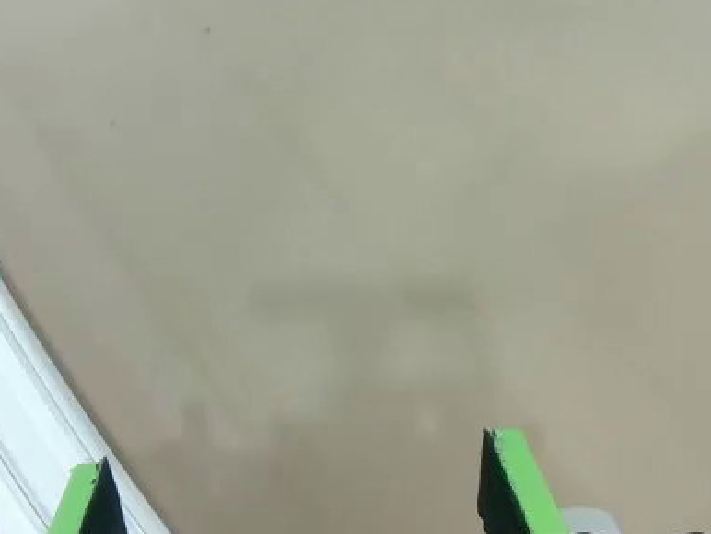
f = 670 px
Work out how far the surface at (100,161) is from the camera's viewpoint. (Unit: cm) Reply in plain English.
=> Seen from the camera, the surface at (100,161) lies at a depth of 25.7 centimetres.
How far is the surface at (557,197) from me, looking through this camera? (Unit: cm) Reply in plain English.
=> The surface at (557,197) lies at roughly 25.0 centimetres from the camera.
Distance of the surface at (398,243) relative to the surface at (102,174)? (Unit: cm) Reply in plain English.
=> From the surface at (102,174) to the surface at (398,243) it is 12.2 centimetres.
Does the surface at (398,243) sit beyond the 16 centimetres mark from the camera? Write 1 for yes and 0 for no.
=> 1
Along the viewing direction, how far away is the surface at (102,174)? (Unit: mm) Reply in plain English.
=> Along the camera's viewing axis, the surface at (102,174) is 256 millimetres out.
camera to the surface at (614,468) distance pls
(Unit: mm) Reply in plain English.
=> The camera is separated from the surface at (614,468) by 237 millimetres.
